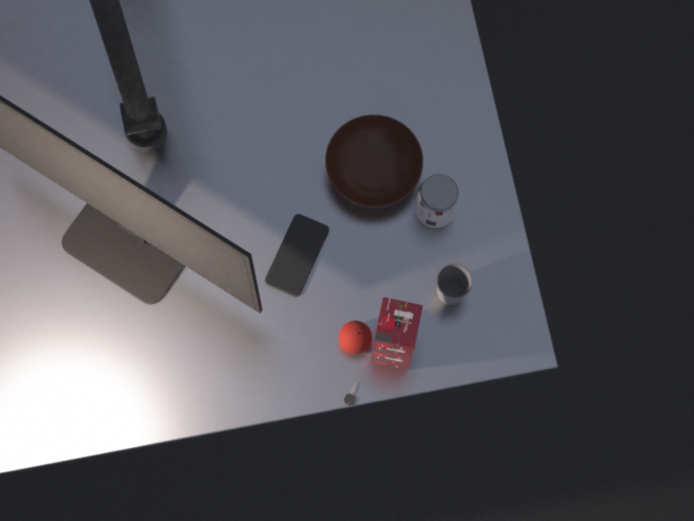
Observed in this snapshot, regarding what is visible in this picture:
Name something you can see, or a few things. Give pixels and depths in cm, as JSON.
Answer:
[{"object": "monitor", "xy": [134, 218], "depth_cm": 228.5}, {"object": "bowl", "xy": [374, 161], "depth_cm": 256.9}]

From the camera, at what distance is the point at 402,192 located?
2534 millimetres

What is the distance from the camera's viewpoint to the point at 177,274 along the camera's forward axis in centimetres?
250.0

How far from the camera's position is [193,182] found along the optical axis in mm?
2557

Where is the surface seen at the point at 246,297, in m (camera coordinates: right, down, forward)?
(-0.172, 0.063, 2.325)

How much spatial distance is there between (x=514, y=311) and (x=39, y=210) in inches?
35.37

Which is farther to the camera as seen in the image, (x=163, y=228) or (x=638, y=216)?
(x=638, y=216)

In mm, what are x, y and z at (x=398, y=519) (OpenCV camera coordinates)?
(118, 589, 3109)

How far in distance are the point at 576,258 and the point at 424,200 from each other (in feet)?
3.08

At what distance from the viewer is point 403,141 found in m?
2.56

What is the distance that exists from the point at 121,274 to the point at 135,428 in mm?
282

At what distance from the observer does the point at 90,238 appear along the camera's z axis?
251.5 cm

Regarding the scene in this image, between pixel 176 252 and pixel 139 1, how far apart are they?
23.33 inches

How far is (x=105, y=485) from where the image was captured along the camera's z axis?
3121 mm

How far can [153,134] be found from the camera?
254.4cm

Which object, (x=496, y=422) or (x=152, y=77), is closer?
(x=152, y=77)

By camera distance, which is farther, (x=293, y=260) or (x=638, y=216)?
(x=638, y=216)

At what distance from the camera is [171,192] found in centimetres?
255.1
